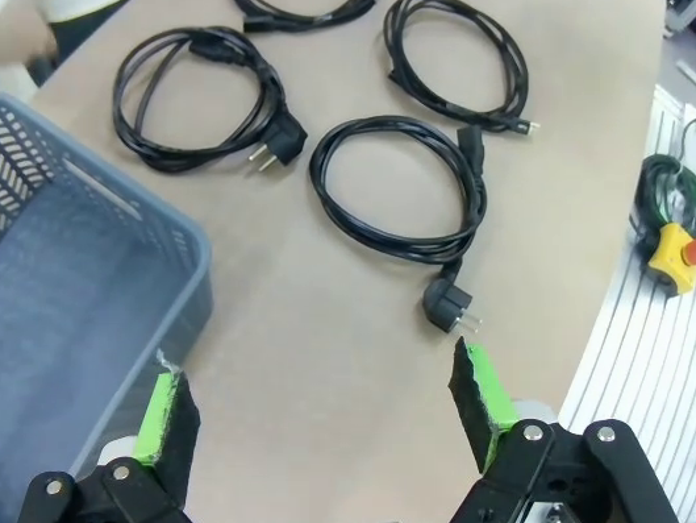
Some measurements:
Relative to the camera, is the point at (x=513, y=517) nearer than the point at (x=245, y=175)?
A. No
B. Yes
B
what depth is the point at (x=329, y=146) at
A. 41.9 cm
B. 61.6 cm
A
Does the camera see the point at (x=676, y=27) from a shorter distance than the point at (x=446, y=365)?
A. No
B. Yes
A
Checking: how far is the point at (x=592, y=439) from my camera right now?
A. 43.0 cm
B. 9.2 cm
C. 19.8 cm
D. 93.1 cm
B
Is the point at (x=626, y=100) out past 100 cm from the camera?
A. Yes
B. No
B
